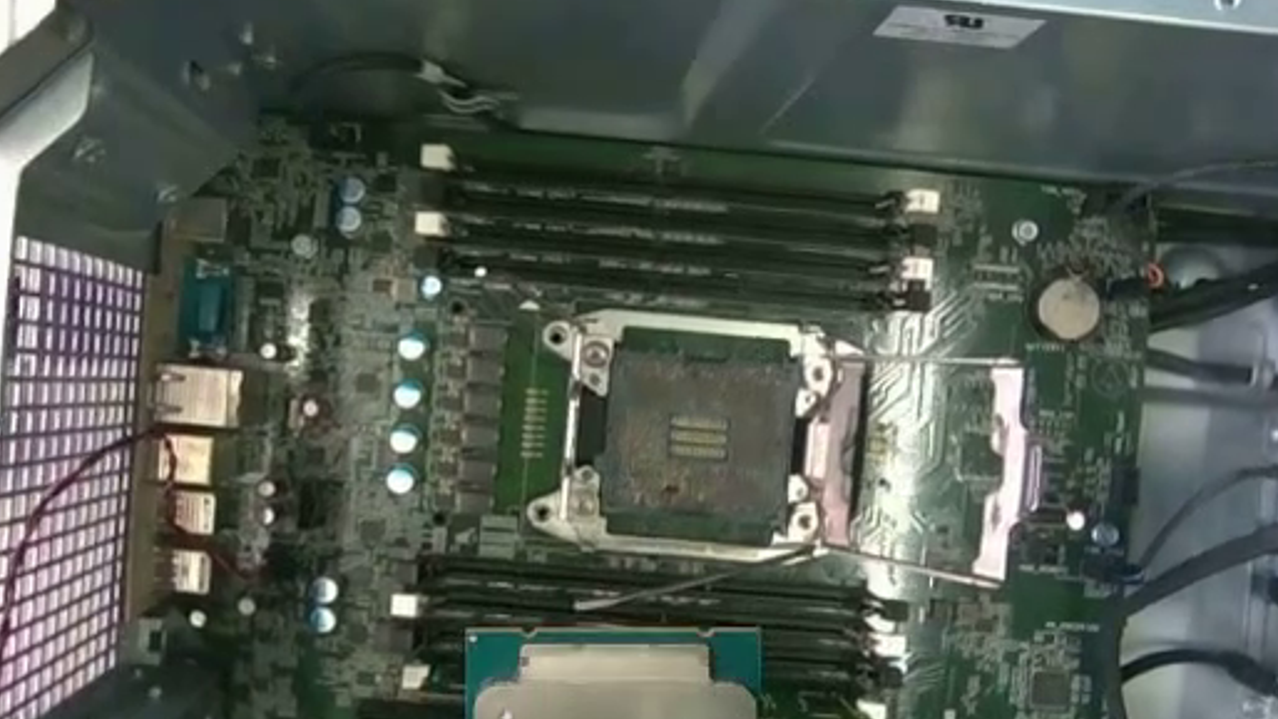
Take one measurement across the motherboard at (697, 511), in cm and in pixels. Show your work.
Actual size ≈ 30.2 cm
Edges: (158, 485), (1125, 532)
Apparent size = √((1125 − 158)² + (532 − 485)²) = 968 px
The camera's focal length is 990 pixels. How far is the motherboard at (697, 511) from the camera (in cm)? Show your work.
Depth = focal length × actual size ÷ apparent size = 990 × 30.2 ÷ 968 = 30.9 cm
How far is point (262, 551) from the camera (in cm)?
30.9
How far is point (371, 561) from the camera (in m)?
0.313
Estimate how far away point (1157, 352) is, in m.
0.328
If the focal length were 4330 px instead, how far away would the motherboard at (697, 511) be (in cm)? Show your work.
Depth = focal length × actual size ÷ apparent size = 4330 × 30.2 ÷ 968 = 135.1 cm
